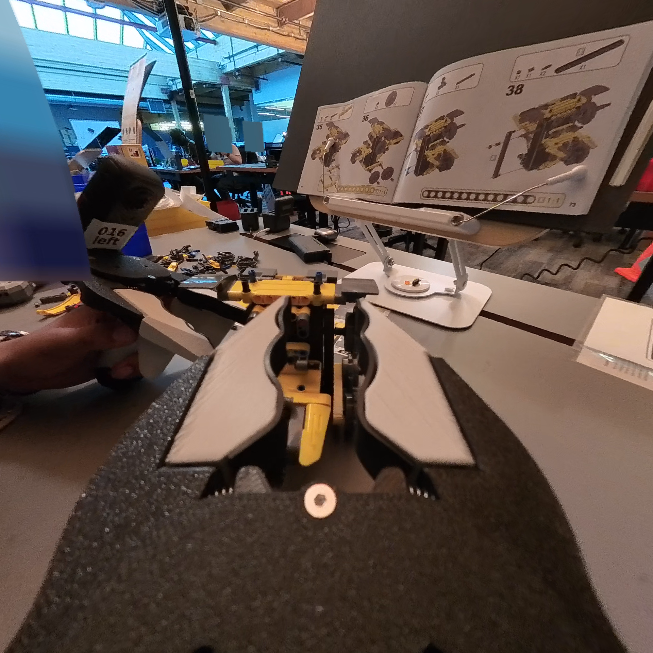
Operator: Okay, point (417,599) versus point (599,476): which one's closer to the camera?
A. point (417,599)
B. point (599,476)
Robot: A
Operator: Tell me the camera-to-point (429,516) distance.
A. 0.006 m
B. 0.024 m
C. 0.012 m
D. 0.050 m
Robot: D
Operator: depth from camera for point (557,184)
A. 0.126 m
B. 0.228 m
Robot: B
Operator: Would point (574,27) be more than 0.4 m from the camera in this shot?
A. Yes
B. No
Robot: B
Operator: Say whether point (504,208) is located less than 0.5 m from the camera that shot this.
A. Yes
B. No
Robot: A
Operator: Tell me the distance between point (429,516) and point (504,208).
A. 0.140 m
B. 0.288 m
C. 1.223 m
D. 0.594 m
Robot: B
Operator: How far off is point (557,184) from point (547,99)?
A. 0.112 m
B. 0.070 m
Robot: B
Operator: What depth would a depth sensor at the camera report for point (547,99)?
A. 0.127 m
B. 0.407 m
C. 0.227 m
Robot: C
